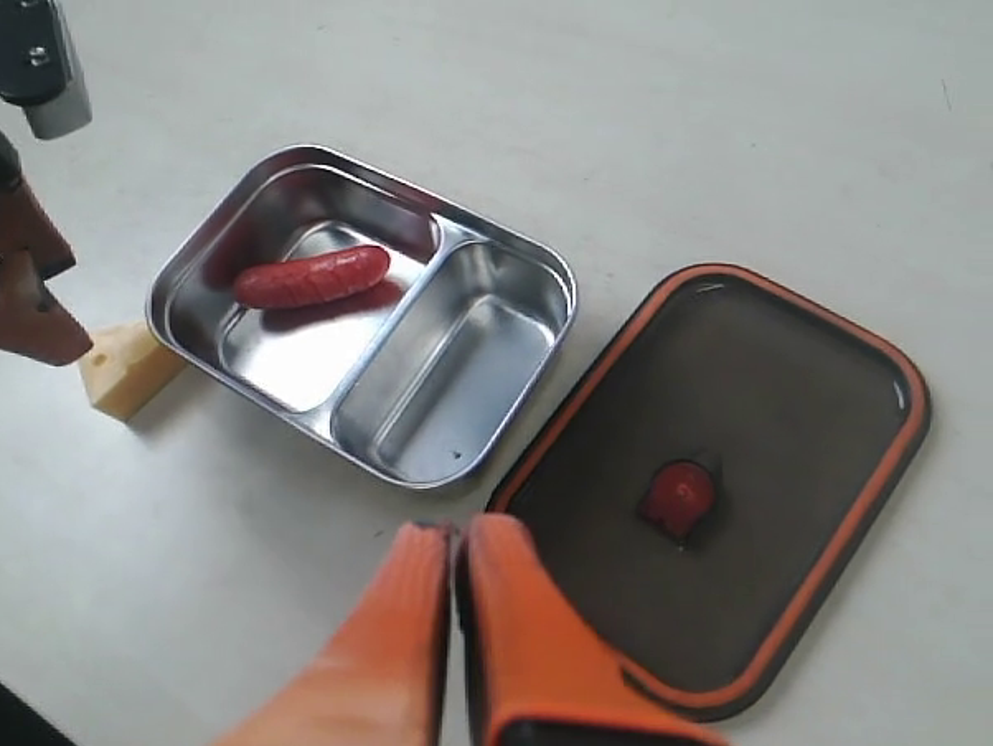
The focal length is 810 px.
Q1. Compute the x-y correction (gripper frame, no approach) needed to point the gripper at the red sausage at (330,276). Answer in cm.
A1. left by 7.4 and down by 4.9

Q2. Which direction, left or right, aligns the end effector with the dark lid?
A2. right

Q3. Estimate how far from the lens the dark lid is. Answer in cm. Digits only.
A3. 39.9

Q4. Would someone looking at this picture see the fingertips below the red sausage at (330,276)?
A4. yes

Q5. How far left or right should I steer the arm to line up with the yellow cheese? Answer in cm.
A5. left by 19.0

